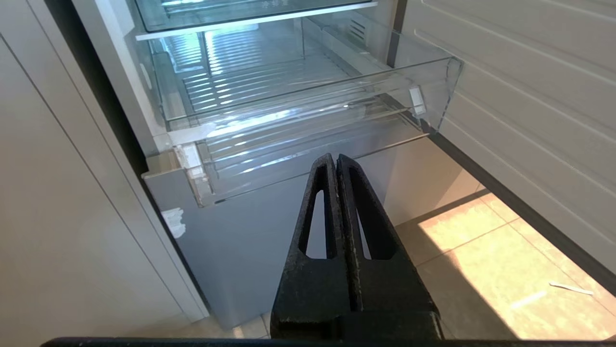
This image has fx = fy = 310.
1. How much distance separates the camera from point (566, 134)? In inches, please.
Roughly 15.4 in
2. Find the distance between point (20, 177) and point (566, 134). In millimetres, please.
Roughly 894 mm
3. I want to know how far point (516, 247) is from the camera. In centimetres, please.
Roughly 135.0 cm
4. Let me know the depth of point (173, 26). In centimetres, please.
Roughly 52.8 cm
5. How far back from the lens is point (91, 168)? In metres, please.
Roughly 0.622 m
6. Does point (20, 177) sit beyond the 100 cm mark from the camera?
No
